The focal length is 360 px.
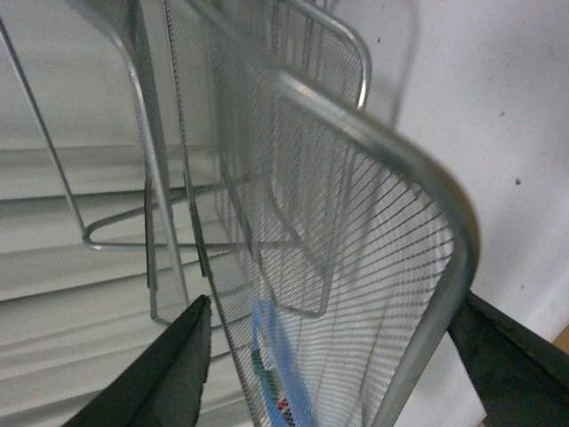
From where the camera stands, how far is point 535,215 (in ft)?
0.529

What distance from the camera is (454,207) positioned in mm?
77

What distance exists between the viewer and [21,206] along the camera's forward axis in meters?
0.511

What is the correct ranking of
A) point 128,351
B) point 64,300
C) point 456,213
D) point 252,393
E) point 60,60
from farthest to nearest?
point 128,351 → point 64,300 → point 60,60 → point 252,393 → point 456,213

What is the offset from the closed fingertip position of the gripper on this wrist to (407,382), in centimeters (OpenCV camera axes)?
(2.8, 2.6, 0.3)

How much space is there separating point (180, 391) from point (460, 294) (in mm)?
69

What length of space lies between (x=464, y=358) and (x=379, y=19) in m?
0.236

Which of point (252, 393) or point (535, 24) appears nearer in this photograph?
point (535, 24)

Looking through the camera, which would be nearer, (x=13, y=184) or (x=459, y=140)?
(x=459, y=140)

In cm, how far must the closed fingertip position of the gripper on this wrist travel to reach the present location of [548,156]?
12.8

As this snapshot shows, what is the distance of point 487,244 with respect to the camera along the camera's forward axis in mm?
189

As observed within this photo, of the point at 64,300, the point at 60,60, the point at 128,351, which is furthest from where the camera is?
the point at 128,351

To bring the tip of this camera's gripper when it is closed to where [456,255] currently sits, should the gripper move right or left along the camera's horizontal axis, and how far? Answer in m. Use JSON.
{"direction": "right", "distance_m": 0.032}

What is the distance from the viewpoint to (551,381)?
0.214ft

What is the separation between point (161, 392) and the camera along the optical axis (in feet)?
0.223

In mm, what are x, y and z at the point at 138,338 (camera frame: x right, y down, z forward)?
(-317, 261, 760)

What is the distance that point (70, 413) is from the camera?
0.803 meters

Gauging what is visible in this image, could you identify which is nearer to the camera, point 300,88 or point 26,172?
point 300,88

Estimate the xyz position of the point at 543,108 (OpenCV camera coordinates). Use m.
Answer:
(0.111, -0.047, 0.151)

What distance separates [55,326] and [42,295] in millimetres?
72

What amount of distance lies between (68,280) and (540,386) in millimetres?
680

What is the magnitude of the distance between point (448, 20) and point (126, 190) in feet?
1.631

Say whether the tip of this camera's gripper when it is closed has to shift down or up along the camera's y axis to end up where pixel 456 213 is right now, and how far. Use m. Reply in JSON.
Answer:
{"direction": "up", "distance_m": 0.023}

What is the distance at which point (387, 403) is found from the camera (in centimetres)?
11.4

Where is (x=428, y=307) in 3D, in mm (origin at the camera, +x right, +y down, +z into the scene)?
(38, 23, 92)

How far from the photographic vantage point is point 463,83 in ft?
0.615

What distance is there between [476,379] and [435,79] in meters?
0.175
